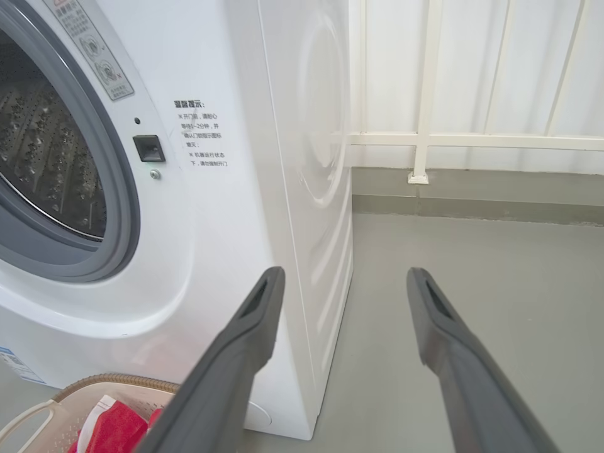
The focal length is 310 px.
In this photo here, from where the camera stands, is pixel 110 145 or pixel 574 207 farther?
pixel 574 207

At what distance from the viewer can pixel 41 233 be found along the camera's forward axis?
1.604ft

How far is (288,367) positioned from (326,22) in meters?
0.445

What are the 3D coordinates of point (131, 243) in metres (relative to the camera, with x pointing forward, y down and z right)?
(0.358, 0.020, -0.187)

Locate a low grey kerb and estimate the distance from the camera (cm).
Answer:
[531,201], 96.8 cm

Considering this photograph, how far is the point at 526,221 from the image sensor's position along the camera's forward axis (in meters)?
0.993

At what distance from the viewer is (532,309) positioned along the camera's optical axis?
26.39 inches

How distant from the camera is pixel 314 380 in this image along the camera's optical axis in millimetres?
463

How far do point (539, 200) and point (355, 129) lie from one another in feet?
2.338

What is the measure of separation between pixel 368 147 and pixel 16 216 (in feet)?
3.544

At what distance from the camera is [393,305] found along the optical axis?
29.18 inches

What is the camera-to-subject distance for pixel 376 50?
3.622 ft

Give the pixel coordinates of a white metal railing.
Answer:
(531, 143)

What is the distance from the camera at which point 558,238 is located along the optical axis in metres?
0.894

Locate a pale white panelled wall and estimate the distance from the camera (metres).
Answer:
[594, 69], 0.901 metres

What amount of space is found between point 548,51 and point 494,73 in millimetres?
167

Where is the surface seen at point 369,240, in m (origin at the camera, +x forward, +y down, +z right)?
(0.998, 0.047, 0.221)

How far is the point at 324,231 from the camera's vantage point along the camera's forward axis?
481 millimetres

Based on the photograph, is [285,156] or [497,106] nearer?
[285,156]

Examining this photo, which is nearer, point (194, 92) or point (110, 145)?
point (194, 92)

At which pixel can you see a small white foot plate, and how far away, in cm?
(418, 179), 113.5 cm
